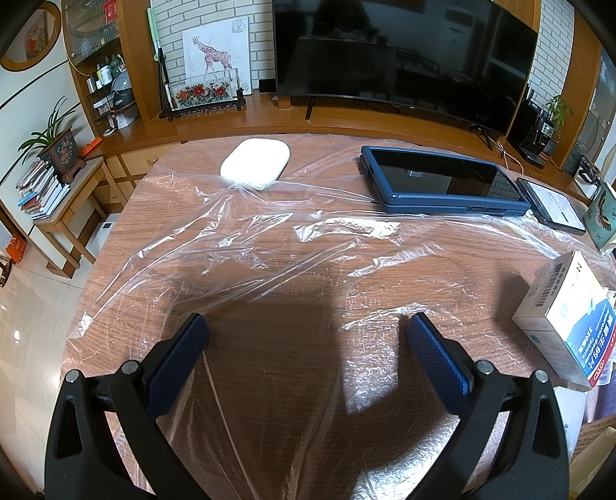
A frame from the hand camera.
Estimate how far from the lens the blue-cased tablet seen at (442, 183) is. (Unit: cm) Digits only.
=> 15.3
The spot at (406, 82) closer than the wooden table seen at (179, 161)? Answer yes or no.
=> no
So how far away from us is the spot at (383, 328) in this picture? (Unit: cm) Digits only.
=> 11.1
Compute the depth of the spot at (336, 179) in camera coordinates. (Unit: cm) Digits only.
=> 17.2
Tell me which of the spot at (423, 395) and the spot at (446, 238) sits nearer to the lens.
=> spot at (423, 395)
